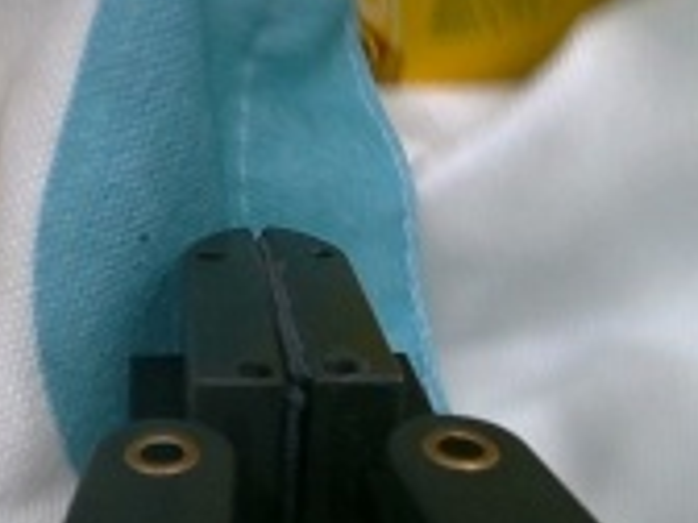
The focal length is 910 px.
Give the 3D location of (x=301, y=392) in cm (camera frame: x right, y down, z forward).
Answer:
(-0.4, 1.1, 7.8)

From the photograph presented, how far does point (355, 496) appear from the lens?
0.261 feet

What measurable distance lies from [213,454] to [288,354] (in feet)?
0.048

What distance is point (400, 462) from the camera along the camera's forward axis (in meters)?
0.071

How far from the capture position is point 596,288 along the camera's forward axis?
0.422 ft

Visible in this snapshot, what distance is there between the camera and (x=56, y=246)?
0.275 feet

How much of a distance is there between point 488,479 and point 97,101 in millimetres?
48

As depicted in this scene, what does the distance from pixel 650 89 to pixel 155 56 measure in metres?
0.071

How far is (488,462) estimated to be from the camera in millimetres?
72

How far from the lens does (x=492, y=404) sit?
4.75 inches

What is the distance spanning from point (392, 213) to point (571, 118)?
33 mm

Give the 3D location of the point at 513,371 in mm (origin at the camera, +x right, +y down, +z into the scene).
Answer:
(21, 15, 127)

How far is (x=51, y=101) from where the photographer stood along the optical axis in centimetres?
8.6

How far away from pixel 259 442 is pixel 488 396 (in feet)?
0.167

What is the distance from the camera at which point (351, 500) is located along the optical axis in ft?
0.261

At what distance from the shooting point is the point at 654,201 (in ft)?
0.420

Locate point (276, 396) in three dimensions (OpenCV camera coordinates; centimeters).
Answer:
(-0.6, 1.1, 7.6)
